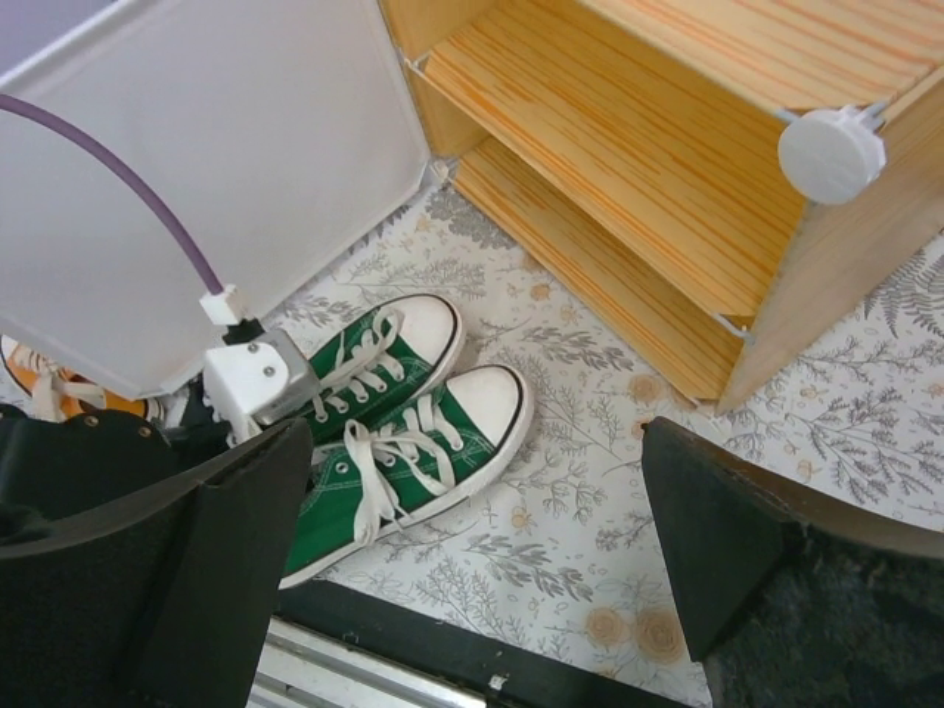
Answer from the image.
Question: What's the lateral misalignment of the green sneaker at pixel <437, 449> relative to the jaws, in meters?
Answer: 0.029 m to the left

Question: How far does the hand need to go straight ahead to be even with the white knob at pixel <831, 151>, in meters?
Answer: approx. 0.105 m

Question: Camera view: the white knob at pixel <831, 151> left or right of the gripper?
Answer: right

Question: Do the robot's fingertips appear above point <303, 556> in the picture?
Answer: yes

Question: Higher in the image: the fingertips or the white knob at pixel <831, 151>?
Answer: the white knob at pixel <831, 151>

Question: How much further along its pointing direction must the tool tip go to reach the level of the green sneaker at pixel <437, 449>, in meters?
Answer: approx. 0.144 m

